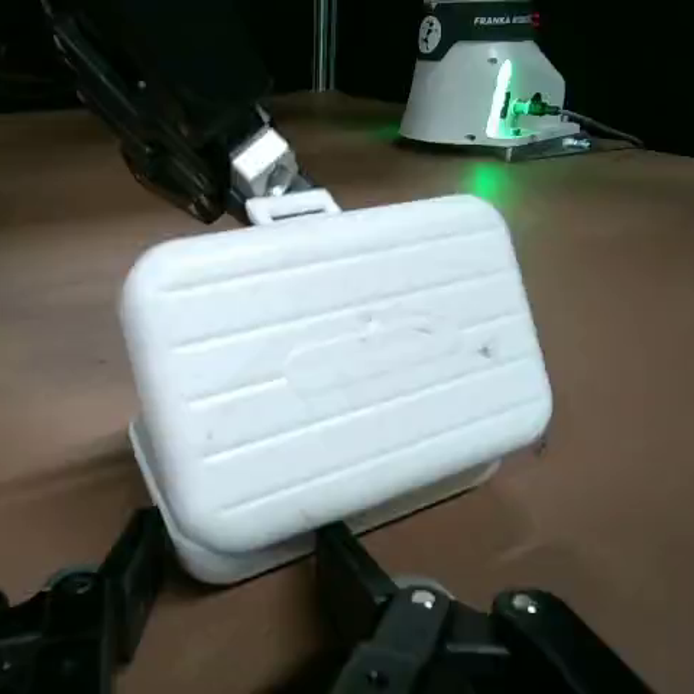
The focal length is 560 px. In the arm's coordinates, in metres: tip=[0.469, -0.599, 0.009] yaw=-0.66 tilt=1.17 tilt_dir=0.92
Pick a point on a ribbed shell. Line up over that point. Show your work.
Ribbed shell: pixel (339, 382)
Where the gripper would land: (246, 536)
Error right in the picture ~ 0.024 m
Error up in the picture ~ 0.000 m
Picture right, in the arm's axes = (cos(yaw), sin(yaw)) = (cos(-0.66), sin(-0.66)) = (0.790, -0.613)
Picture up, in the arm's axes = (-sin(yaw), cos(yaw)) = (0.613, 0.790)
Move = error right * picture right + error up * picture up = 0.024 * (0.790, -0.613) + 0.000 * (0.613, 0.790) = (0.019, -0.015) m
Target = tip + move = (0.469, -0.599) + (0.019, -0.015) = (0.488, -0.614) m
Length of the move = sqrt(0.019**2 + (-0.015)**2) = 0.024 m
Already lined up (within 0.02 m)? 0.024 >= 0.02, so no
